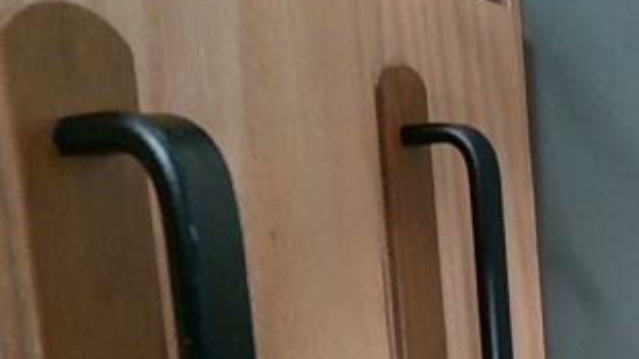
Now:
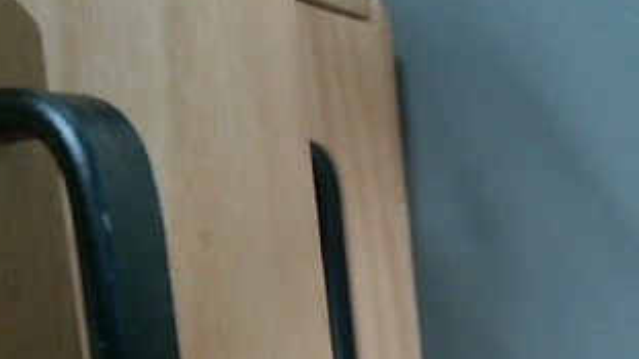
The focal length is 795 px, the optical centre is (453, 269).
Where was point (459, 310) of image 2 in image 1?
[584, 299]
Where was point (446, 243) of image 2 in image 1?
[573, 231]
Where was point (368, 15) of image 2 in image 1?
out of view
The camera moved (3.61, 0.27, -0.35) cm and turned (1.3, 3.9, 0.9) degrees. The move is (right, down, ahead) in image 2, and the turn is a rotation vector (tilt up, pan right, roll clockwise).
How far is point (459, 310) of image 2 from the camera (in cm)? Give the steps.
Same point in image 1: (584, 299)
Lens distortion: small
Corrected for the turn = (584, 299) rotated by (-1.3, -3.9, -0.9) degrees = (530, 315)
Disparity in x = 530 - 459 = 71 px
Pixels from centre = 530 - 453 = 77 px
Depth = (focal length × move right - pixels from centre × move ahead) / disparity = (795 × 3.61 - 77 × (-0.35)) / 71 = (2869.95 - (-26.95)) / 71 = 2896.9 / 71 = 40.8 cm
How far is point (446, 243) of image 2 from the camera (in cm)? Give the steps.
Same point in image 1: (573, 231)
Lens distortion: small
Corrected for the turn = (573, 231) rotated by (-1.3, -3.9, -0.9) degrees = (518, 248)
Disparity in x = 518 - 446 = 72 px
Pixels from centre = 518 - 453 = 65 px
Depth = (focal length × move right - pixels from centre × move ahead) / disparity = (795 × 3.61 - 65 × (-0.35)) / 72 = (2869.95 - (-22.75)) / 72 = 2892.7 / 72 = 40.2 cm
